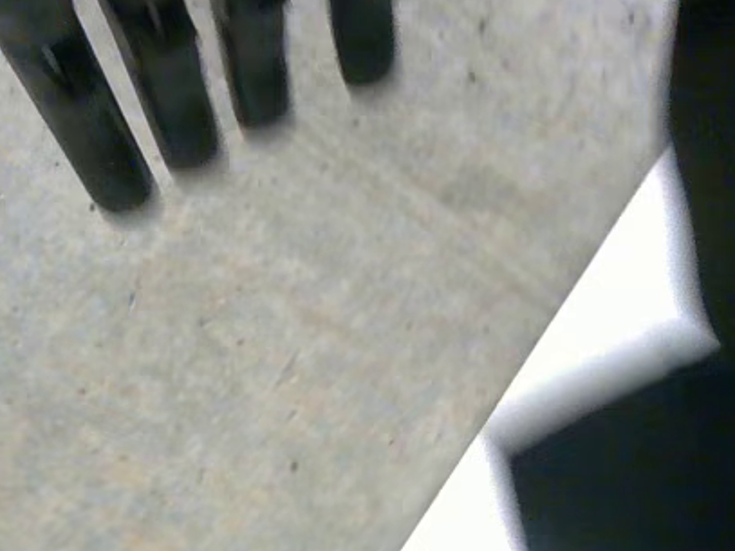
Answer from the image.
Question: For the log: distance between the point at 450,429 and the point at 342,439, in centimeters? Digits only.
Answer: 8.1

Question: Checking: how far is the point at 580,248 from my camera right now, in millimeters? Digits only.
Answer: 541

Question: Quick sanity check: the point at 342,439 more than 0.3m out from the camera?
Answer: yep

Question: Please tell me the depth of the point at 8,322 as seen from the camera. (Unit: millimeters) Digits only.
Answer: 520

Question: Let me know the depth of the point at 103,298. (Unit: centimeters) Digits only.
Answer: 52.4

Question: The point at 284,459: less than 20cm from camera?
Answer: nope

